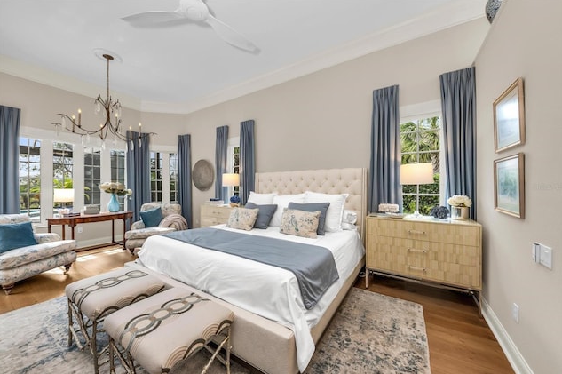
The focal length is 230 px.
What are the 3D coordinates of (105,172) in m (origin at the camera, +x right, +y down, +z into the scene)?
(-3.90, -0.31, 5.00)

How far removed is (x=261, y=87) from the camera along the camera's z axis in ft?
14.4

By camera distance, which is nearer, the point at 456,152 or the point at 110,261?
the point at 456,152

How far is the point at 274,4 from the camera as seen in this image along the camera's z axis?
2.59 metres

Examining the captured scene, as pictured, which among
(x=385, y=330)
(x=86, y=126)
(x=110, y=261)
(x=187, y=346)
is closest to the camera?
(x=187, y=346)

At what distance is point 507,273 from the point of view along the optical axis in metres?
1.79

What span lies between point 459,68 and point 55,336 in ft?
16.1

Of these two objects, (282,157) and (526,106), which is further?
(282,157)

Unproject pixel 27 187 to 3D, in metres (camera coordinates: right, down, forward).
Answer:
(-4.51, 0.02, 4.01)

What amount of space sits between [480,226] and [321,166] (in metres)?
2.09

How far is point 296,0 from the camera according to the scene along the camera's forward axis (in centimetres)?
254

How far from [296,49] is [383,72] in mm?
1342

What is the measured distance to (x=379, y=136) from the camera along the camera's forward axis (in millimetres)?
3123

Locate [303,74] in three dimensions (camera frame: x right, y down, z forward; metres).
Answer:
(0.38, -1.93, 3.87)

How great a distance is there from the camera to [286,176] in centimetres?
394

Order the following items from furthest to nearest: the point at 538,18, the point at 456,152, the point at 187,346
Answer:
the point at 456,152 > the point at 538,18 > the point at 187,346

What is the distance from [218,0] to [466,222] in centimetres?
357

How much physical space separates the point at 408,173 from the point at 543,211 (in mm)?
1328

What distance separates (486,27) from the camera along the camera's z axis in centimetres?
255

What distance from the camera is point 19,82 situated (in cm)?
383

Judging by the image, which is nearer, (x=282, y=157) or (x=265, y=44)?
(x=265, y=44)

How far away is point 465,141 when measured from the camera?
261cm

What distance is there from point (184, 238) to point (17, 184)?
369cm
